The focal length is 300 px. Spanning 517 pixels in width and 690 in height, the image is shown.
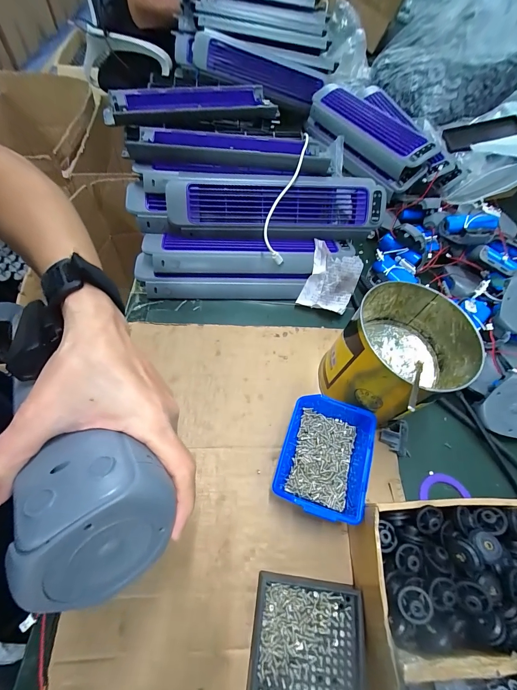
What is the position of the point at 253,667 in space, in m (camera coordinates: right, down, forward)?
(-0.004, 0.257, 0.239)

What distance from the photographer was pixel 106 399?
187 mm

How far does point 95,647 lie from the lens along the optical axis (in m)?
0.247

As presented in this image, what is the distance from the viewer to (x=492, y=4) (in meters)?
0.547

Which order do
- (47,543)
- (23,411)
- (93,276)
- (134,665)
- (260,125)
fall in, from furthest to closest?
(260,125) > (134,665) > (93,276) > (23,411) > (47,543)

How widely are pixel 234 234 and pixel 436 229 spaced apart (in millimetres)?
339

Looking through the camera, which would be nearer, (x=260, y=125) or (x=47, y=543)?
(x=47, y=543)

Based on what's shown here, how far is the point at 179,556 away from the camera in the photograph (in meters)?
0.284

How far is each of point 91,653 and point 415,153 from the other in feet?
2.321

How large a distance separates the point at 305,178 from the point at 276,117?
215 mm

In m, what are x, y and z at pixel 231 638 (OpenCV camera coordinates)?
(-0.023, 0.252, 0.258)

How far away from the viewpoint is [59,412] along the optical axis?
17.6 cm

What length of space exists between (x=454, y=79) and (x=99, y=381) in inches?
32.24

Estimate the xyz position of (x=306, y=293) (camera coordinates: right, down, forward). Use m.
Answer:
(0.070, -0.074, 0.437)

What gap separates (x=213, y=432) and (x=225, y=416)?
0.023 meters

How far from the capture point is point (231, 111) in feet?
1.569

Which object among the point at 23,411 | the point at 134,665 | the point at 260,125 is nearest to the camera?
the point at 23,411

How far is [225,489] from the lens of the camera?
31.2 cm

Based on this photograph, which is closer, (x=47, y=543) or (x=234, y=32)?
(x=47, y=543)

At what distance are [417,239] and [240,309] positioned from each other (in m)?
0.279

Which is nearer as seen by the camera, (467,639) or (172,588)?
(467,639)

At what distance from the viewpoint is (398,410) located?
0.311 meters

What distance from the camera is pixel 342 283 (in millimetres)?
420
